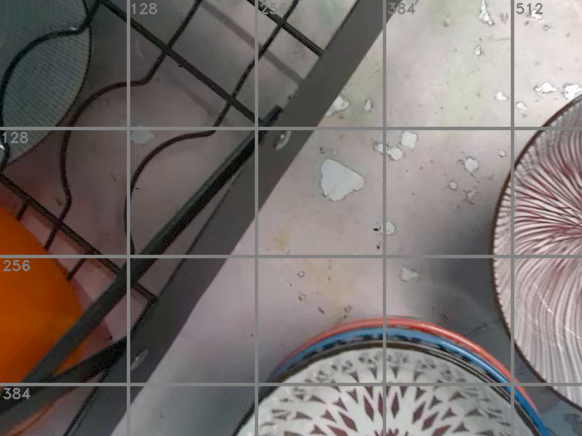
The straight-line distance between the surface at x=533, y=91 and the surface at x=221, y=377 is 20.2 centimetres.
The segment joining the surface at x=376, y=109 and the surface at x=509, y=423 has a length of 13.4 centimetres.
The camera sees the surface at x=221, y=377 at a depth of 24.1 centimetres.
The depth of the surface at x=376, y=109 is 20.3 centimetres.
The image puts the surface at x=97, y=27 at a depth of 23.5 centimetres.
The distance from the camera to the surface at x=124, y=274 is 14.4 centimetres.
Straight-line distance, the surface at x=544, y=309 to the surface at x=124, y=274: 15.2 centimetres.
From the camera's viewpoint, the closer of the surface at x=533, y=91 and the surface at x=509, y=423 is the surface at x=509, y=423.
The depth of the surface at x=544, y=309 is 16.5 centimetres.
